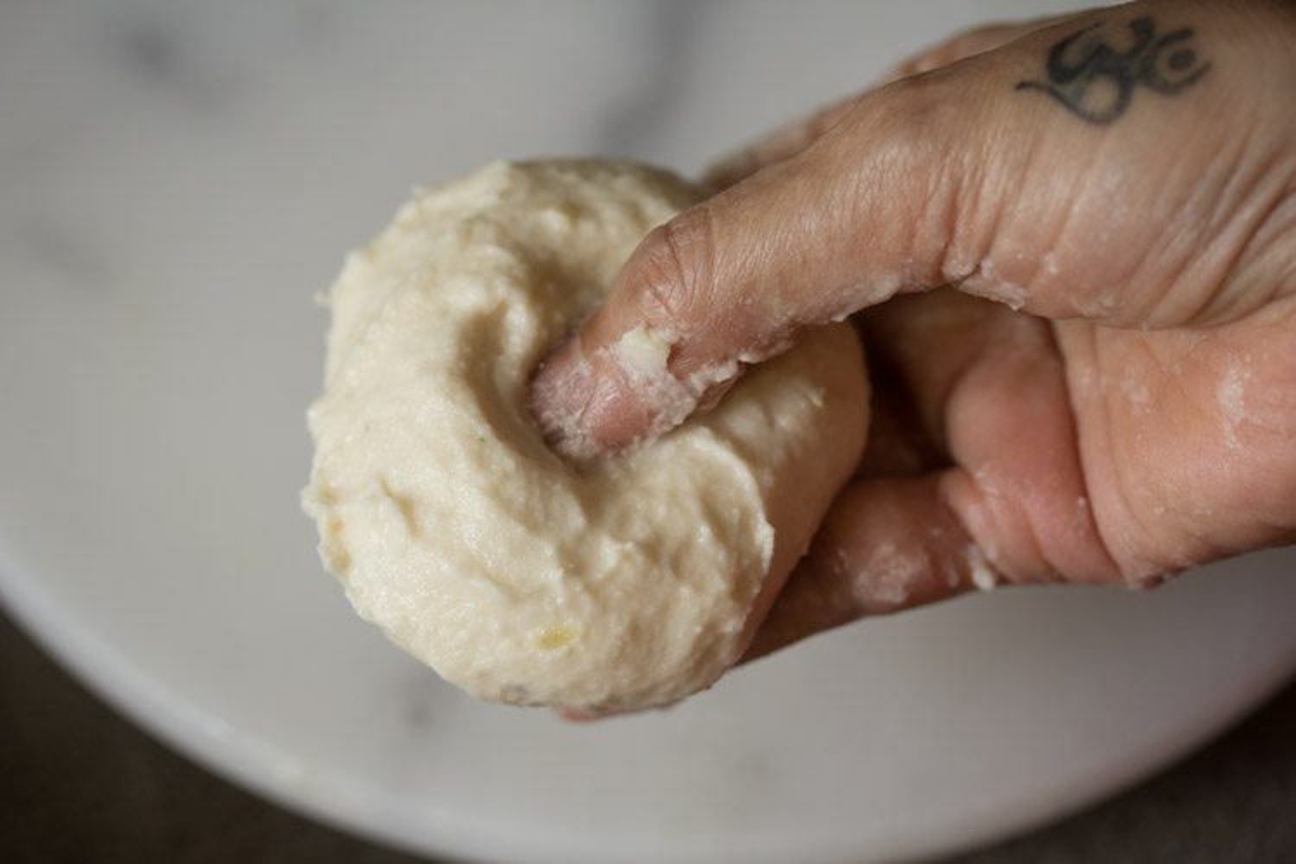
The real width of the vada dough patty is roughly 7.0 cm.
